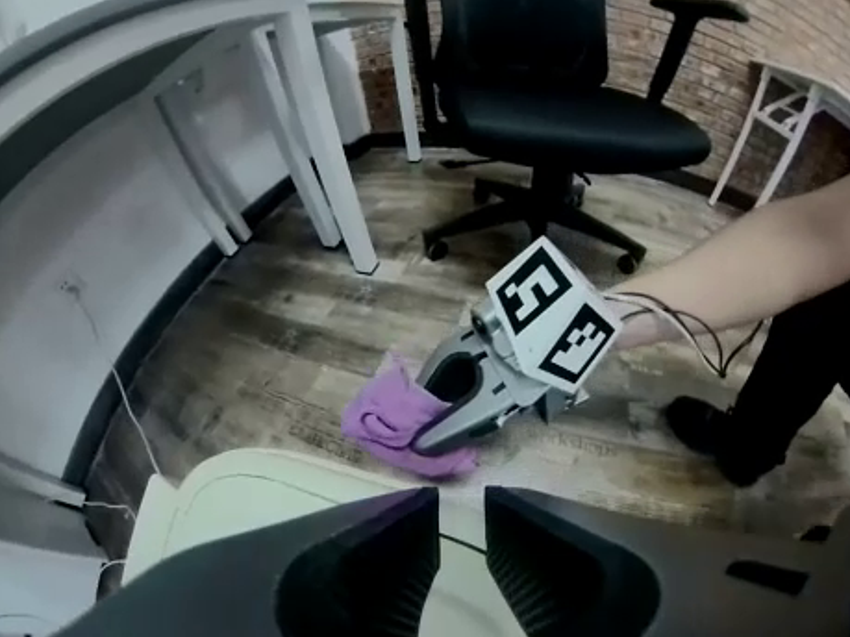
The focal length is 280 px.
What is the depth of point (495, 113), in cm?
34.0
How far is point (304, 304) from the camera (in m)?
0.771
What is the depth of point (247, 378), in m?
0.645
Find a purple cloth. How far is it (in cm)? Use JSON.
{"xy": [391, 408], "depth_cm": 22.4}
